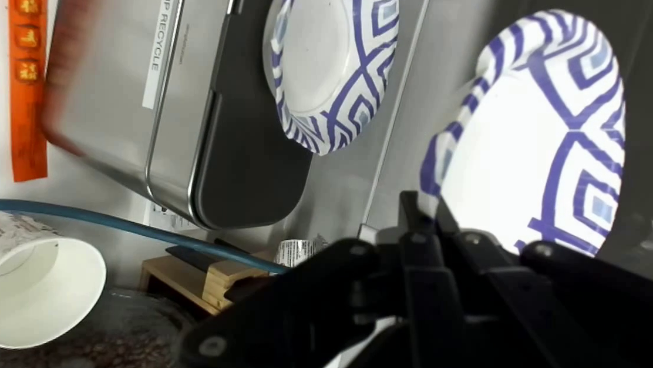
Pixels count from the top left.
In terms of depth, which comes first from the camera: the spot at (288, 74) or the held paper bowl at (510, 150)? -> The held paper bowl at (510, 150)
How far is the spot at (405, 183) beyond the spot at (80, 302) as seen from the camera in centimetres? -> 14.0 centimetres
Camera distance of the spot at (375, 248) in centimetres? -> 12.2 centimetres
